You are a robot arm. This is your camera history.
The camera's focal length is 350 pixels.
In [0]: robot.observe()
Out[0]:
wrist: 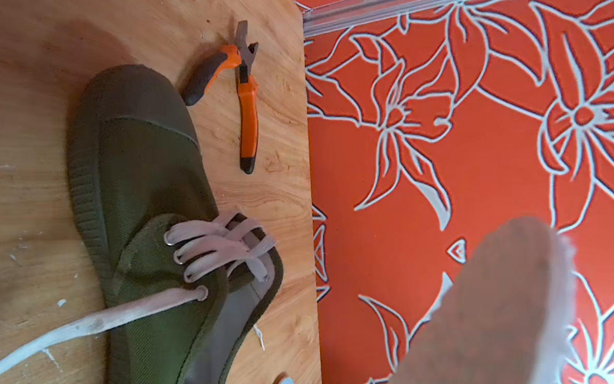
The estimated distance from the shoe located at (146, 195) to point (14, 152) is 2.6 inches.
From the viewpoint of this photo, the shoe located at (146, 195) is 8.0 inches away.
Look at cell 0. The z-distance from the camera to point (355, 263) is 27.1 inches.
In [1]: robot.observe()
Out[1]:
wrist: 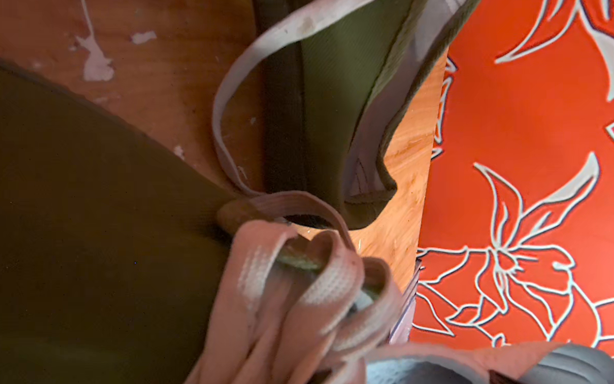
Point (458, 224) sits 26.6 inches from the camera.
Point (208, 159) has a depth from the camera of 6.5 inches.
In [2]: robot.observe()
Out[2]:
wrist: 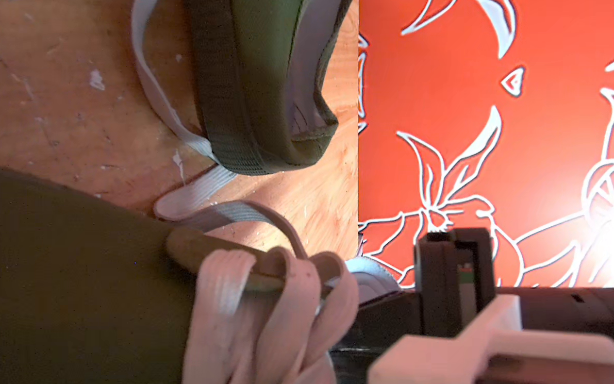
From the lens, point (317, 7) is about 8.0 inches away.
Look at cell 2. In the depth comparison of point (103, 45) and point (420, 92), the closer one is point (103, 45).
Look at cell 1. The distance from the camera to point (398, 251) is 20.8 inches.
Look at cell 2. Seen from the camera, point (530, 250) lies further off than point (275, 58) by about 19.6 inches.
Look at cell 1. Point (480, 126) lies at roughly 24.5 inches from the camera.
